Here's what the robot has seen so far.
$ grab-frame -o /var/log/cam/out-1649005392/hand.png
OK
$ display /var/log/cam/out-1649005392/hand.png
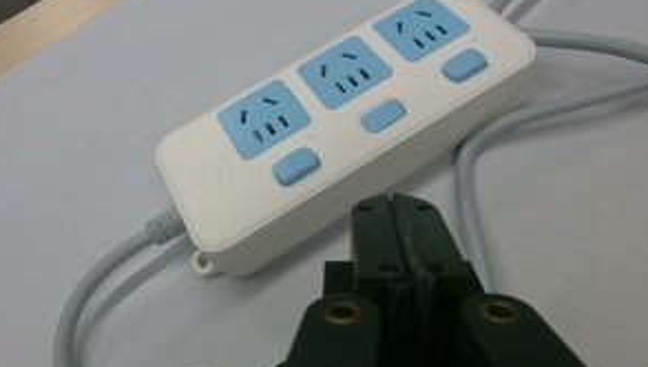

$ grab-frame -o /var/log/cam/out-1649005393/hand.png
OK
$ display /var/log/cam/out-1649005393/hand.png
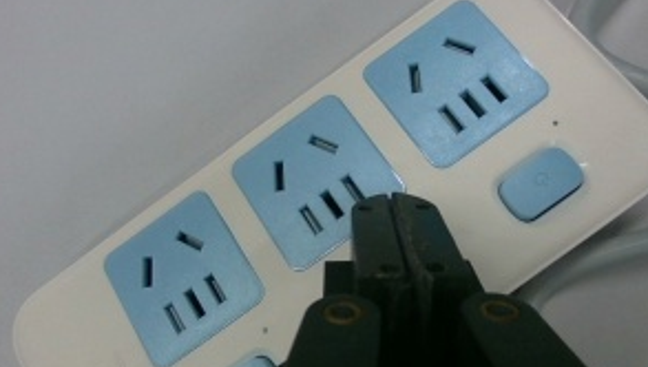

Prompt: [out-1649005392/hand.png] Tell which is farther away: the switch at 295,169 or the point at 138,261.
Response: The point at 138,261.

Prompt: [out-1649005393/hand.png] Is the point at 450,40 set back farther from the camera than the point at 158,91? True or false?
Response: False.

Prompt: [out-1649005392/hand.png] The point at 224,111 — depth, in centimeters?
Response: 22.3 cm.

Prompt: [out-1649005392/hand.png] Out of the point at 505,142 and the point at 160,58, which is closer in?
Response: The point at 505,142.

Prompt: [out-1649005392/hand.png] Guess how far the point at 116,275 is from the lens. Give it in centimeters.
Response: 22.5 cm.

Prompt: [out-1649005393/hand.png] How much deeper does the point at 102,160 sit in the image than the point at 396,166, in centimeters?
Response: 5.7 cm.

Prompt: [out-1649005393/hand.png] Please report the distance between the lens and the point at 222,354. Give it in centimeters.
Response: 11.5 cm.

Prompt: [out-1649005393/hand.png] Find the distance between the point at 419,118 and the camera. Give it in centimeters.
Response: 11.9 cm.

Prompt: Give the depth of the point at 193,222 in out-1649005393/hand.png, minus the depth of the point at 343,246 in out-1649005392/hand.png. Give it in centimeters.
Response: -8.3 cm.

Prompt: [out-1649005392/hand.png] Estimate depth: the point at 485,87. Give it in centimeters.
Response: 19.9 cm.

